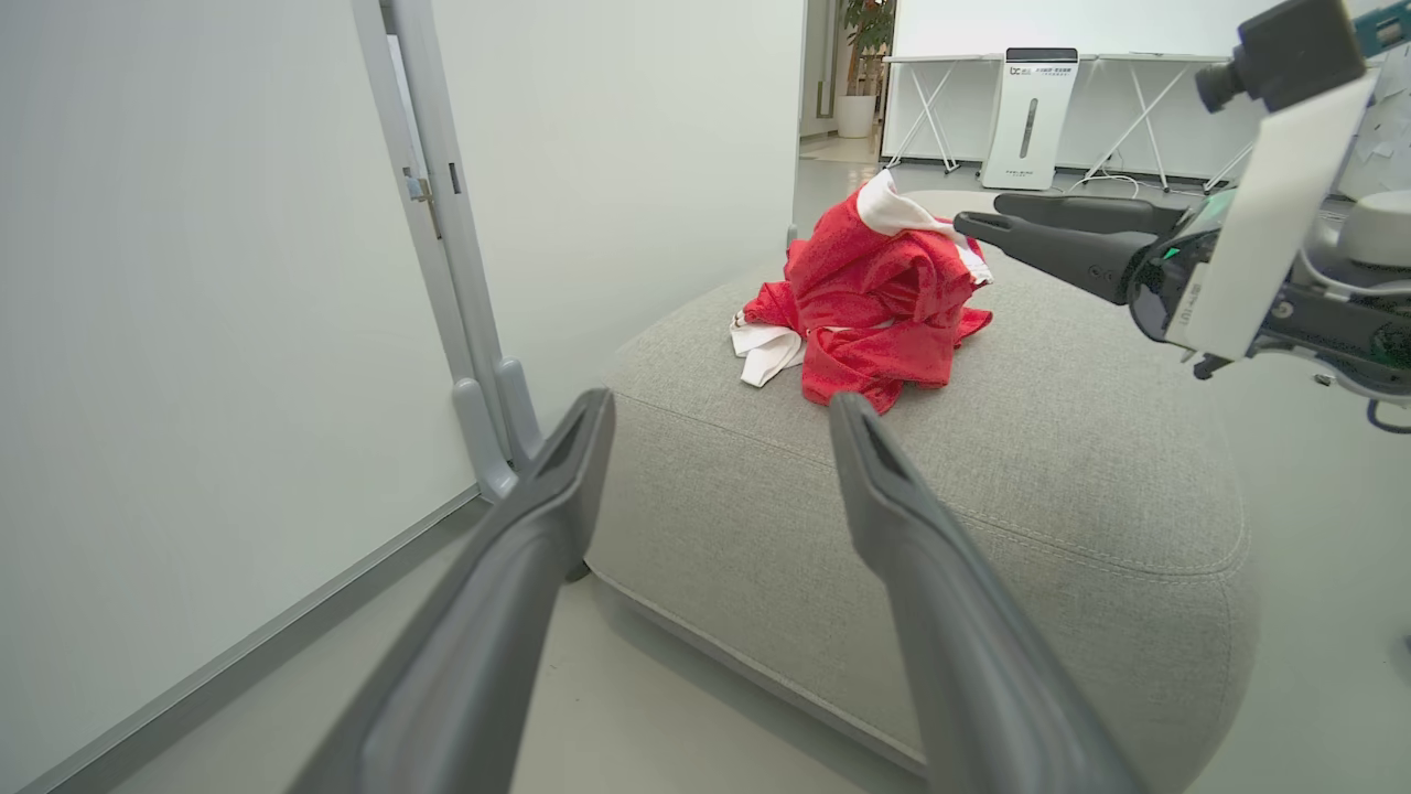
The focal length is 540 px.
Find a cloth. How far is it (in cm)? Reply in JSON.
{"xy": [884, 274], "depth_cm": 36.5}
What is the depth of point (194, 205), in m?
0.417
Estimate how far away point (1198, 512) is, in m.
0.307
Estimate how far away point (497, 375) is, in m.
0.710
